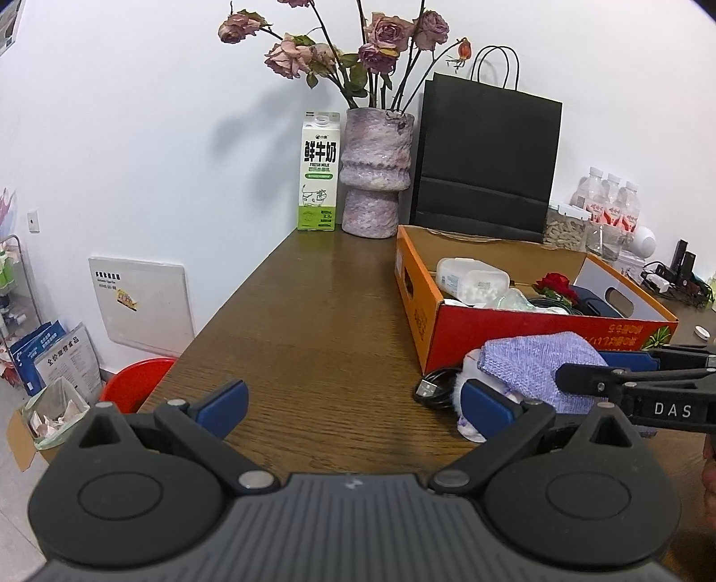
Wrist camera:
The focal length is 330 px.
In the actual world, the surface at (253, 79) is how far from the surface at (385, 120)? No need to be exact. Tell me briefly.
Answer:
Around 35cm.
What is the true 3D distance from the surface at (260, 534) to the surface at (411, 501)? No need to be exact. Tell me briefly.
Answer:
My estimate is 3cm.
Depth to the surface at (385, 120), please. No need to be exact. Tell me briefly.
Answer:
52cm from the camera.
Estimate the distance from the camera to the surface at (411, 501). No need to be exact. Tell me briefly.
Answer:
Looks like 5cm.
